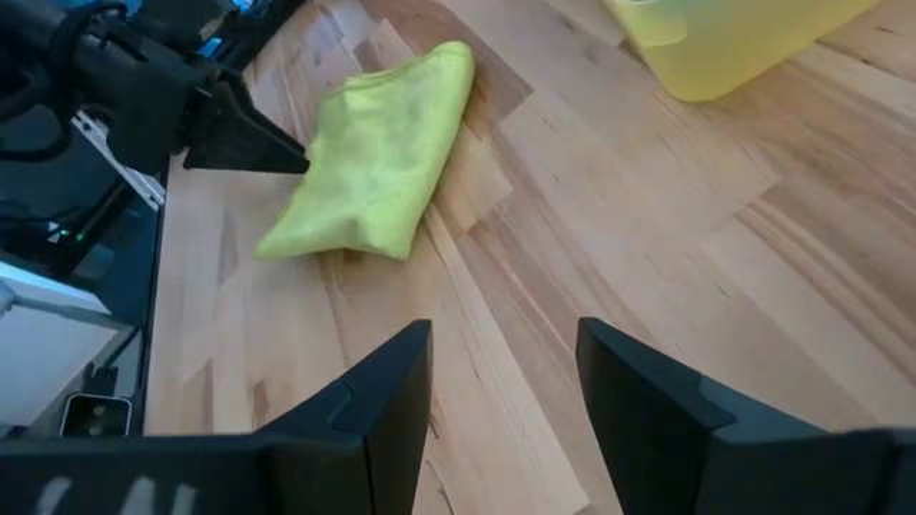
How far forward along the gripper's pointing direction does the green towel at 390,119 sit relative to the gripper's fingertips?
~23.6 cm
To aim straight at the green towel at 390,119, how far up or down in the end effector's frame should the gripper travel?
up by 3.4 cm
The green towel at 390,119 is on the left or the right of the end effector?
left
